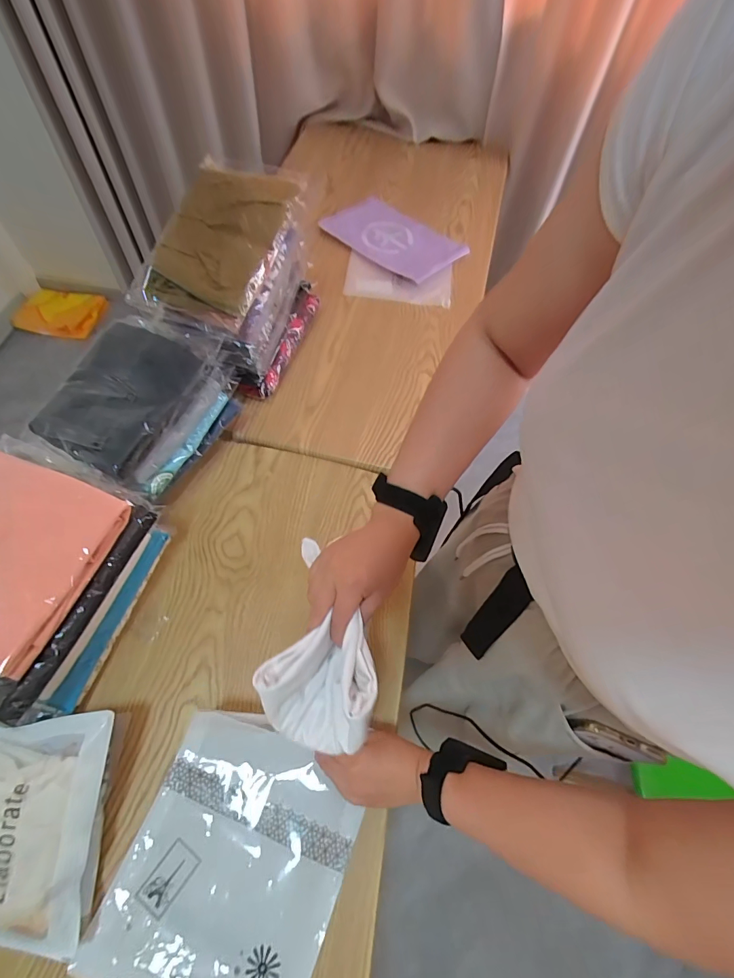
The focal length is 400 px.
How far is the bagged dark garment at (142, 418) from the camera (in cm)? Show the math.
Edge pixels: (193, 334), (101, 476)
Real size ≈ 25.1 cm
Apparent size = √((193 - 101)² + (476 - 334)²) = 169 px
Distance from the camera = focal length · real size / apparent size = 400 · 25.1 / 169 = 59.4 cm
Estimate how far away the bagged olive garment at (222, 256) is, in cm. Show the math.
Edge pixels: (265, 171), (182, 315)
Real size ≈ 26.0 cm
Apparent size = √((265 - 182)² + (315 - 171)²) = 166 px
Distance from the camera = focal length · real size / apparent size = 400 · 26.0 / 166 = 62.7 cm
